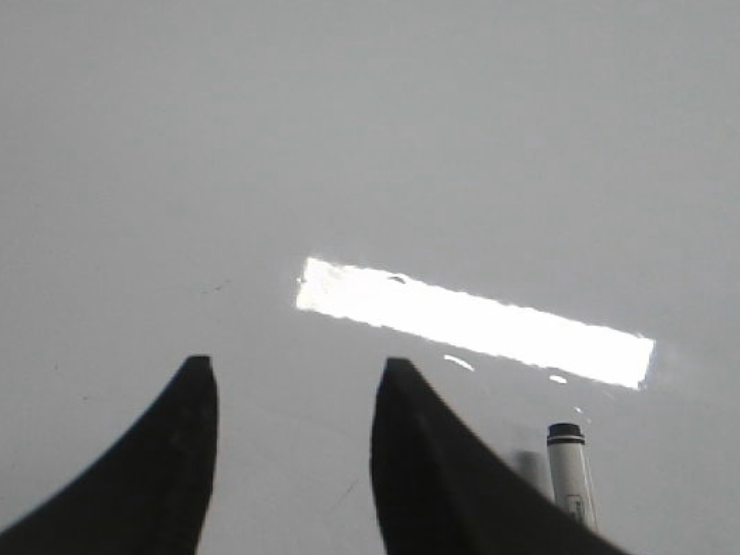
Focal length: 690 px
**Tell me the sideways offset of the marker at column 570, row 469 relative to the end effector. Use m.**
Right: 0.113 m

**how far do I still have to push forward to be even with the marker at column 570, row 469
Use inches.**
Approx. 5.2 in

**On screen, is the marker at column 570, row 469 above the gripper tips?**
No

